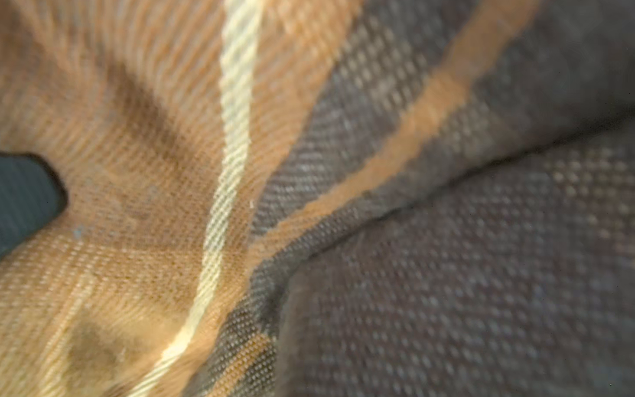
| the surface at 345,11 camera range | 0.047 meters |
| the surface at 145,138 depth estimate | 0.065 meters |
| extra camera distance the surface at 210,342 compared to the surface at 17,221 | 0.025 meters |
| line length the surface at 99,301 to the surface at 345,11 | 0.094 meters |
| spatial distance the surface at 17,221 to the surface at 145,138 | 0.035 meters |
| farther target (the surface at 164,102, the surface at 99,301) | The surface at 99,301 |
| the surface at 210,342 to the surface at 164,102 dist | 0.069 meters |
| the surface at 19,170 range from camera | 0.066 meters |
